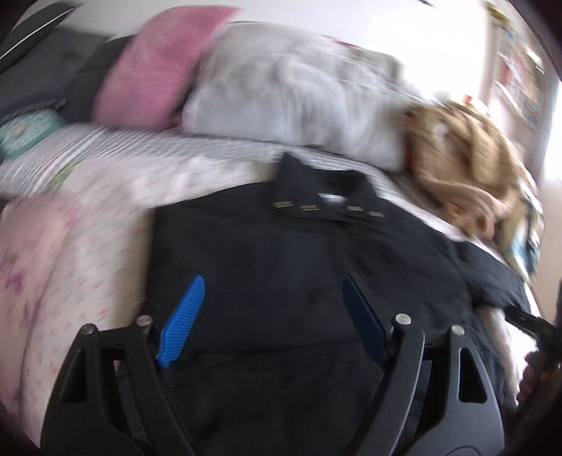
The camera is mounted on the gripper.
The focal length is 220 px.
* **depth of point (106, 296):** 23.0 cm
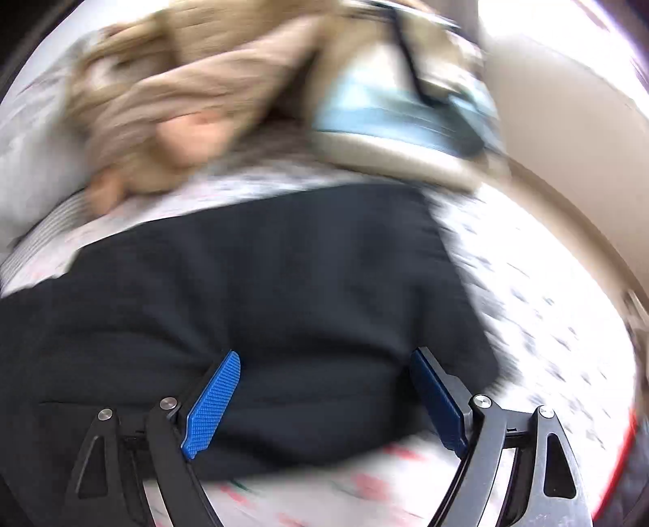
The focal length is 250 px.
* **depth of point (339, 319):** 12.0 cm
